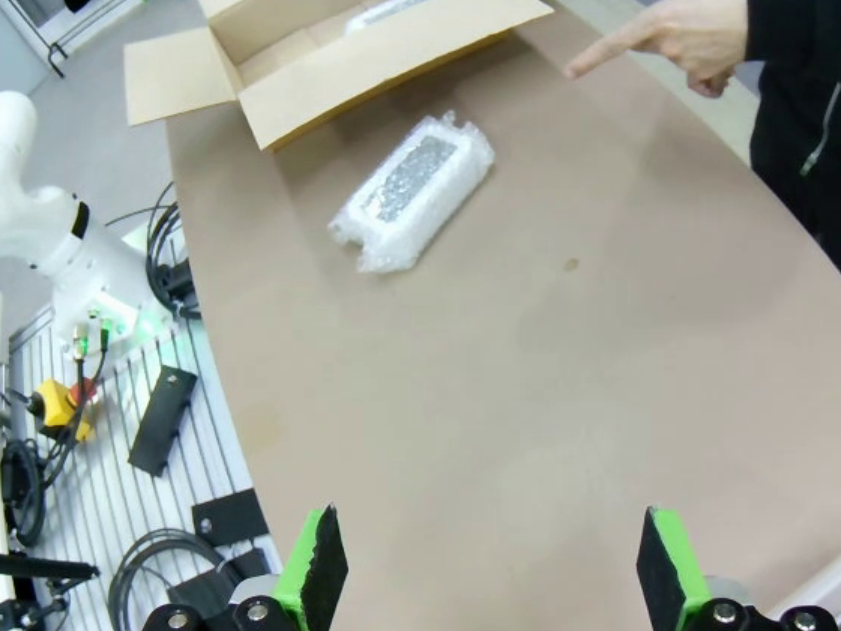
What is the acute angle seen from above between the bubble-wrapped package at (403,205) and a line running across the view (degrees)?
50
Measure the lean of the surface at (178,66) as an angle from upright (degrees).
67
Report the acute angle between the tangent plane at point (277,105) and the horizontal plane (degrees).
1
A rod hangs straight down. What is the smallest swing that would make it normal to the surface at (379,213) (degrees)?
7
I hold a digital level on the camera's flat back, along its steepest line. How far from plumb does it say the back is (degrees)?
62
